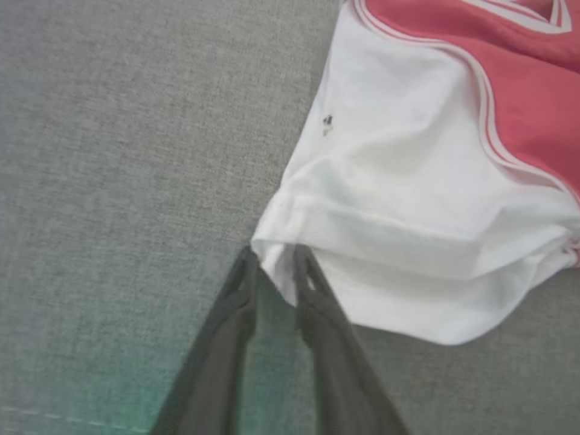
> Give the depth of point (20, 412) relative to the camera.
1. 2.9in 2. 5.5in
1. 2.9in
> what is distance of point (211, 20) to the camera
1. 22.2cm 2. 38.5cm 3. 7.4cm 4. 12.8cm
4. 12.8cm
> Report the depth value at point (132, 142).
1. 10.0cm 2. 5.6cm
1. 10.0cm
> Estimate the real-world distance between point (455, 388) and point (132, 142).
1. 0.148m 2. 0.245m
1. 0.148m
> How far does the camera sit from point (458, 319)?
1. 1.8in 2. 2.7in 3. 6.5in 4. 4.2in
4. 4.2in
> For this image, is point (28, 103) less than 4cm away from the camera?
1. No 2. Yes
1. No
